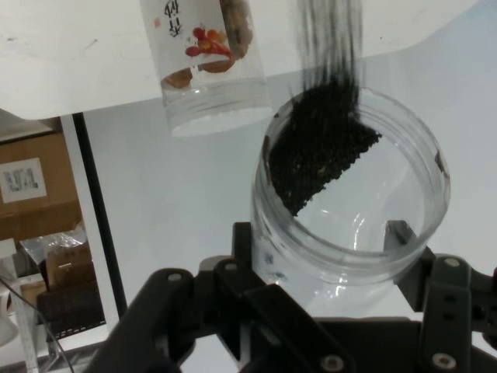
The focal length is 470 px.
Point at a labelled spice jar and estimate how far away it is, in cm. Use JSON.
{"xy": [204, 48], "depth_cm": 25.6}
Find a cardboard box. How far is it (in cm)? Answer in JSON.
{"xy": [39, 194], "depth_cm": 119.3}
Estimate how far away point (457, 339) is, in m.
0.101
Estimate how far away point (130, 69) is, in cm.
53.5
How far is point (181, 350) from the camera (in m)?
0.135
